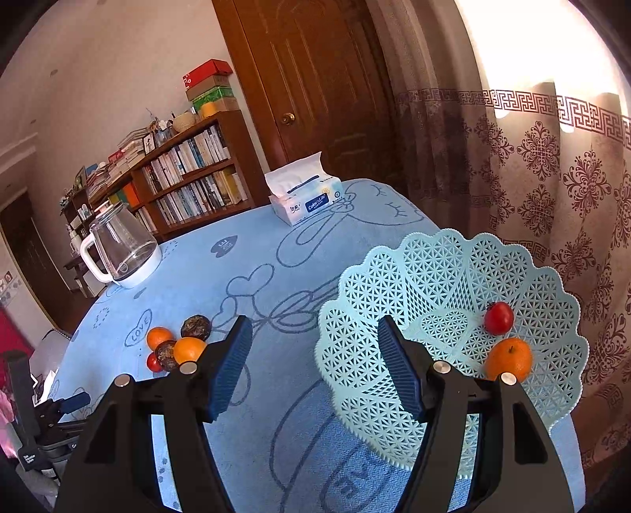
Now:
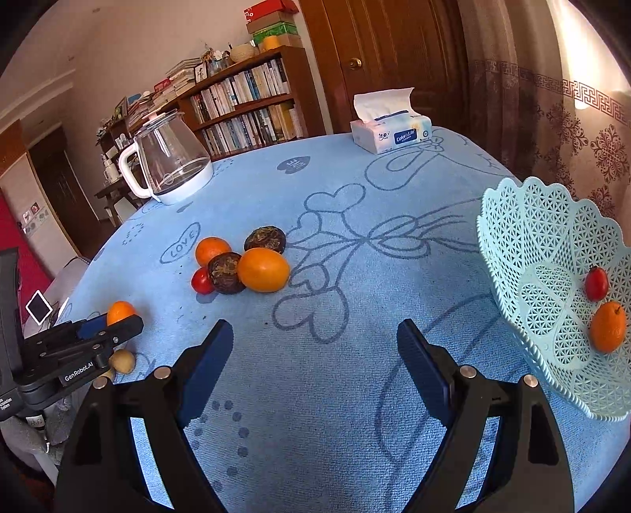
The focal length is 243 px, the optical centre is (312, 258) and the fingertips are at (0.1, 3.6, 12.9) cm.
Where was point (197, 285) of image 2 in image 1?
[151, 366]
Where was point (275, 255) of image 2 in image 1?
[199, 341]
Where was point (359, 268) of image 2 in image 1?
[260, 346]
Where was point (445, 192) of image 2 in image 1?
[344, 259]
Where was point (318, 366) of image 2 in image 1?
[229, 423]
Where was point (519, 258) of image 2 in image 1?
[400, 315]
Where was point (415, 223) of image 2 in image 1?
[310, 297]
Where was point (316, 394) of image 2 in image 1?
[227, 443]
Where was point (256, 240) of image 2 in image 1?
[187, 329]
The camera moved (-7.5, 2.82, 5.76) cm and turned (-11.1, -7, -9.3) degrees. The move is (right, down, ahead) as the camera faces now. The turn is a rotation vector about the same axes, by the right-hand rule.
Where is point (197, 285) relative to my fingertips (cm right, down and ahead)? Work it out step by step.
Same point in image 1: (151, 366)
Lens distortion: too large to triangulate
Depth ≈ 21.8 cm
Right of the camera ≈ -11.3 cm
Down from the camera ≈ 2.6 cm
Offset = (right, down, depth) - fingertips = (-11.3, 2.6, 21.8) - (0.1, 3.6, 12.9) = (-11.4, -1.0, 8.9) cm
Between the fingers? no
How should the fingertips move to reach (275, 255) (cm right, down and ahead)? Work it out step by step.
Same point in image 1: (199, 341)
Lens distortion: too large to triangulate
Depth ≈ 19.9 cm
Right of the camera = (x - centre x) * depth / focal length = (275 - 312) * 19.9 / 243 = -3.0 cm
Down from the camera = (y - centre y) * depth / focal length = (255 - 258) * 19.9 / 243 = -0.2 cm
Offset = (right, down, depth) - fingertips = (-3.0, -0.2, 19.9) - (0.1, 3.6, 12.9) = (-3.1, -3.8, 7.0) cm
Between the fingers? no
